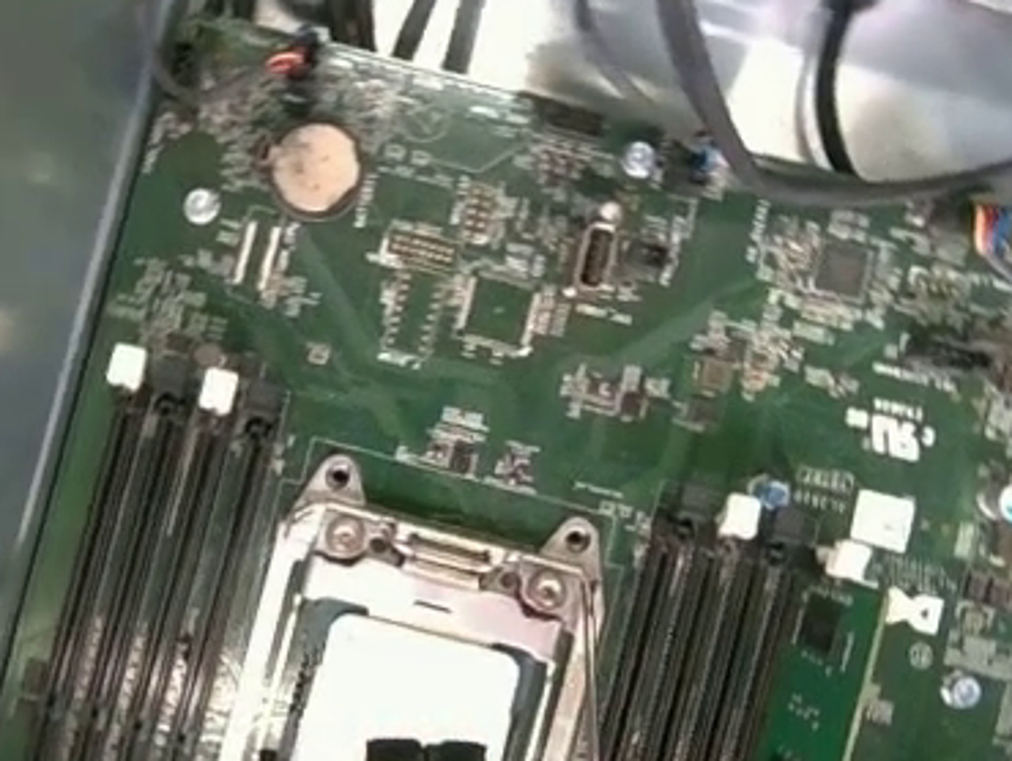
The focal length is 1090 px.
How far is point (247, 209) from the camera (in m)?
0.250
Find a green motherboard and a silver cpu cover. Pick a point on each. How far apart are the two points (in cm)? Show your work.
Green motherboard: pixel (542, 324), depth: about 24.8 cm
Silver cpu cover: pixel (397, 625), depth: about 23.8 cm
Offset across the image: about 7.4 cm
Depth offset = 24.8 - 23.8 = 1.0 cm
Total distance = sqrt(offset across the image^2 + depth offset^2) = sqrt(7.4^2 + 1.0^2) = 7.5 cm
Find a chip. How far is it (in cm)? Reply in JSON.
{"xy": [841, 275], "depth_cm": 24.7}
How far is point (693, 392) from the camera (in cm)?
24.7
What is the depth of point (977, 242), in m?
0.231
